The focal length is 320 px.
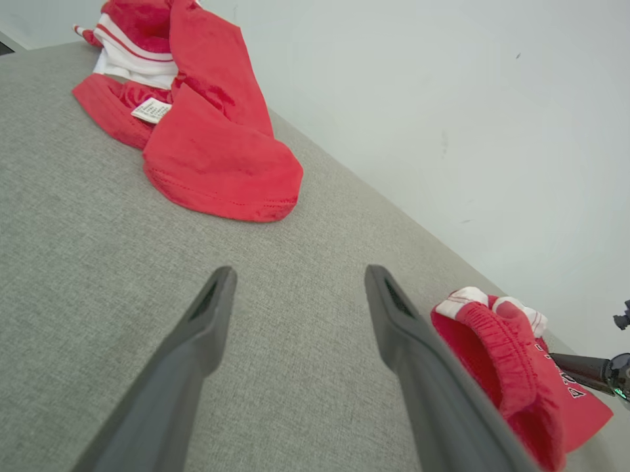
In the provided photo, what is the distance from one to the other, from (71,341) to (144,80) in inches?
8.33

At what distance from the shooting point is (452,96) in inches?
21.40

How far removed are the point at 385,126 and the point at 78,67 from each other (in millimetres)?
478

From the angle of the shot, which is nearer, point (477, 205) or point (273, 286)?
point (273, 286)

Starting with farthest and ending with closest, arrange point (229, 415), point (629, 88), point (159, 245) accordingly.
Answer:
point (629, 88) > point (159, 245) > point (229, 415)

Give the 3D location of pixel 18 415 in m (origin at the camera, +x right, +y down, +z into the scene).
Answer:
(-0.106, 0.065, 0.105)

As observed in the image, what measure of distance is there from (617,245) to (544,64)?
411 mm

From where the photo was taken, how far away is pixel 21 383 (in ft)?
0.362

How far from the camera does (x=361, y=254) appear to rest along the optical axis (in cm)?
28.3

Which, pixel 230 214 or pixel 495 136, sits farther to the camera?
pixel 495 136

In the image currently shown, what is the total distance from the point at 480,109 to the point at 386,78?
164mm

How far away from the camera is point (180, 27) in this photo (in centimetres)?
24.7

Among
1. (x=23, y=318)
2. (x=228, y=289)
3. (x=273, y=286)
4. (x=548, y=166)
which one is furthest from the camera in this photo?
(x=548, y=166)

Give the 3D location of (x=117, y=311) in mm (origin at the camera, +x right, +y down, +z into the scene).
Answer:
(-92, 35, 144)

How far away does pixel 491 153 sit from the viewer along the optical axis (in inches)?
23.34

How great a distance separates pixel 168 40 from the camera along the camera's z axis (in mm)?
260

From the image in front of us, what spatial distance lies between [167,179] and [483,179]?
1.962ft

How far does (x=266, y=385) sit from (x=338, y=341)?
6.0 cm

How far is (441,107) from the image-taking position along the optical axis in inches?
21.89

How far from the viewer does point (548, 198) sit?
2.059ft

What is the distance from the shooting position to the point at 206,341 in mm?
77

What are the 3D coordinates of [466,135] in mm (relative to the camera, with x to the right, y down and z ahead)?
(266, -177, 580)
